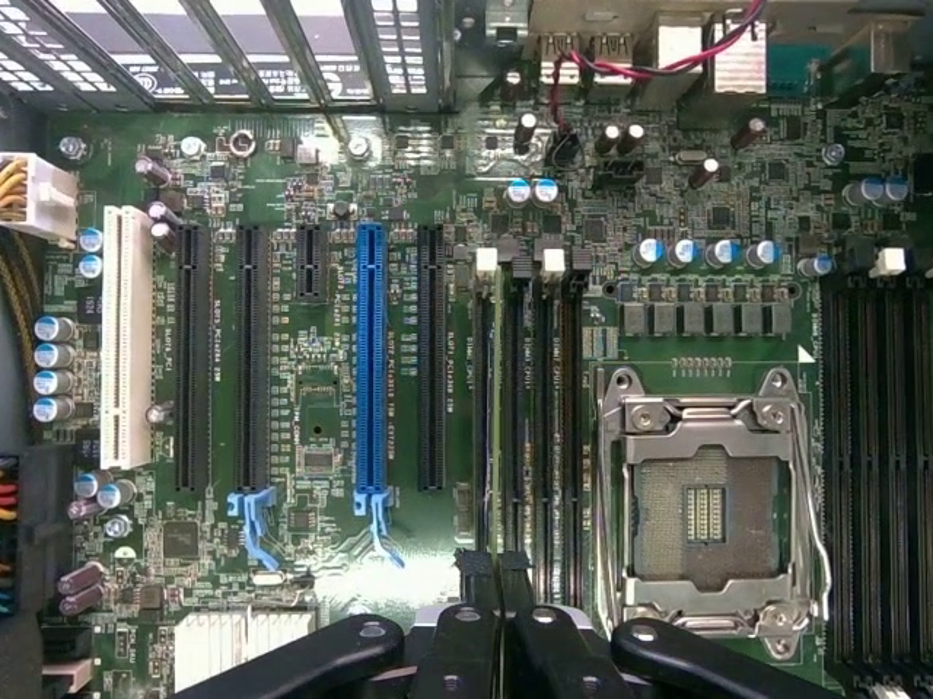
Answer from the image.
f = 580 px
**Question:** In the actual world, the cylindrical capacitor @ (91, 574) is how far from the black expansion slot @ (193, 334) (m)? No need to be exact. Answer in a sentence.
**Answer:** The distance separating the cylindrical capacitor @ (91, 574) and the black expansion slot @ (193, 334) is roughly 0.09 m.

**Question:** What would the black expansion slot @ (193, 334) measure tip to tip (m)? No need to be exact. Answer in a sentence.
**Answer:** Taking its longest dimension, the black expansion slot @ (193, 334) measures about 0.09 m.

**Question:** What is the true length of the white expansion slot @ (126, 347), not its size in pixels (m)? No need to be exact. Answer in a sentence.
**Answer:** The actual length of the white expansion slot @ (126, 347) is close to 0.09 m.

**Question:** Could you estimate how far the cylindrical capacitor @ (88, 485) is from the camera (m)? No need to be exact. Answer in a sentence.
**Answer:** In camera coordinates, the cylindrical capacitor @ (88, 485) has a depth of 0.19 m.

